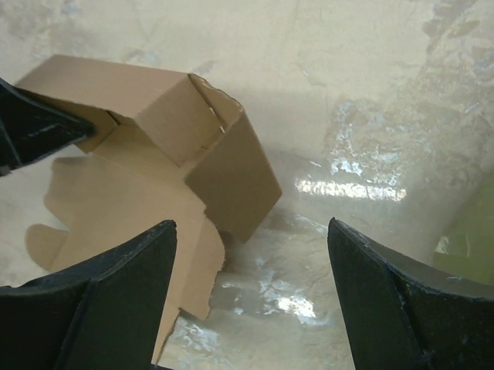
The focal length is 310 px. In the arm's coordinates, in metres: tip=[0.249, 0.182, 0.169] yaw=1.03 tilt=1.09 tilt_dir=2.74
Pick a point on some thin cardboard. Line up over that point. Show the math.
Thin cardboard: at (177, 156)
Where the gripper would land: (292, 237)
Offset right in the picture ≈ -0.050 m
Offset up in the picture ≈ 0.044 m
Picture right, in the arm's axes = (cos(yaw), sin(yaw)) = (cos(1.03), sin(1.03)) = (0.515, 0.857)
Picture up, in the arm's axes = (-sin(yaw), cos(yaw)) = (-0.857, 0.515)
Move = offset right * picture right + offset up * picture up = -0.050 * (0.515, 0.857) + 0.044 * (-0.857, 0.515) = (-0.063, -0.020) m
Target = tip + move = (0.249, 0.182) + (-0.063, -0.020) = (0.186, 0.162) m
Distance to move = sqrt((-0.063)^2 + (-0.020)^2) = 0.066 m
Already lined up (within 0.02 m)? 0.066 >= 0.02, so no
